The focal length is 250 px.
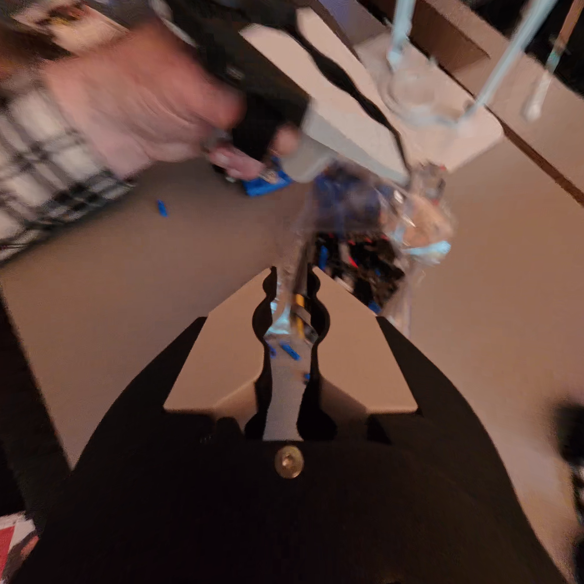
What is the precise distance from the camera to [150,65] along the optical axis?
0.428ft

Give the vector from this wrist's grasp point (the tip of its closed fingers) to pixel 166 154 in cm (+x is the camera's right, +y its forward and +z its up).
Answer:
(-9.1, 2.3, 8.4)

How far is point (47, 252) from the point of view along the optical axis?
0.221 m

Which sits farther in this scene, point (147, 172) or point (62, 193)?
point (147, 172)

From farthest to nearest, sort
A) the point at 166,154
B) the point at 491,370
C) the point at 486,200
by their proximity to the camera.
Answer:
1. the point at 486,200
2. the point at 491,370
3. the point at 166,154

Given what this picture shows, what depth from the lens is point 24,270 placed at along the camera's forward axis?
0.215 meters

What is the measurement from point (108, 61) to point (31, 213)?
12.1 centimetres

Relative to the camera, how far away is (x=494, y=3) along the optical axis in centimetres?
135.9

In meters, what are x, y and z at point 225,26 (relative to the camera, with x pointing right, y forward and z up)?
(-0.029, 0.106, 0.115)

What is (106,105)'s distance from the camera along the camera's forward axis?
145mm

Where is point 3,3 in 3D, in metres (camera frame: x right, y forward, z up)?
(-0.313, 0.266, 0.313)

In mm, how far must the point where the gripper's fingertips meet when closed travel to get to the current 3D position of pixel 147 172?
214

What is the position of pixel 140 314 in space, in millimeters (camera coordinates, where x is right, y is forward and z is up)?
(-132, 213, -20)

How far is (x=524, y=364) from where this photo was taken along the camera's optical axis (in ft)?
0.764

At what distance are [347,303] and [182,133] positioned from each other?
0.490ft

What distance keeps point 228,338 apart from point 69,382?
19.6 cm

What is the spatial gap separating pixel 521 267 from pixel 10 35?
0.601m

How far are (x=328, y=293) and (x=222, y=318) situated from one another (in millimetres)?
46

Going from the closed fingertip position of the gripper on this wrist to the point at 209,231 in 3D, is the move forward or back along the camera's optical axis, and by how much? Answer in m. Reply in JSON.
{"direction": "forward", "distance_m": 0.091}

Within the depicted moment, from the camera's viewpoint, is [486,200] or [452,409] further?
[486,200]

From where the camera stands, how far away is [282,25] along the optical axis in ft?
0.431

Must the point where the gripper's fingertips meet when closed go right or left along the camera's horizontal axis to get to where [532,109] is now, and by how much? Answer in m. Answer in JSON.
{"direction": "right", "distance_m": 0.342}

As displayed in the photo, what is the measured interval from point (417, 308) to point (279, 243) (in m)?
0.151

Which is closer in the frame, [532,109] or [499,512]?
[499,512]

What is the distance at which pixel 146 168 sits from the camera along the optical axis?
25.7 centimetres

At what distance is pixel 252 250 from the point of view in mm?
242

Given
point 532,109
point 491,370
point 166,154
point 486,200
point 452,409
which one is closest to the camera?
point 452,409
